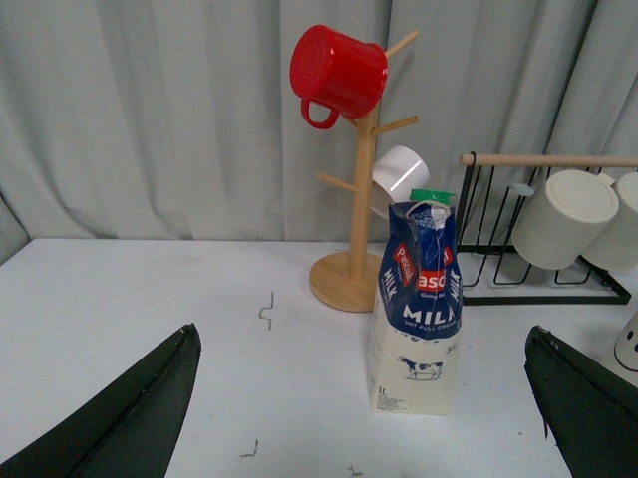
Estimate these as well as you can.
Input: How does the cup compare with the rack at (601, 278) in distance from the camera? Answer closer or farther.
Output: closer
Input: For a robot that picked up the rack at (601, 278), which way would it carry it to reach the wooden mug tree, left or right in the frame?
Output: left
Input: Looking at this image, is the small white mug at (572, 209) too wide for a gripper whose fingers open to 4 centimetres? True or false?
Output: true
Input: The cup doesn't move. Which direction in the frame, up or down, does the rack at (601, 278) have to travel to reach it?
Output: up
Input: Which side of the image would the wooden mug tree move toward on its way to the small white mug, the left or the right?
Output: right
Input: The cup stays where it is. Does the rack at (601, 278) need to be moved left or right to reach it?
Output: left
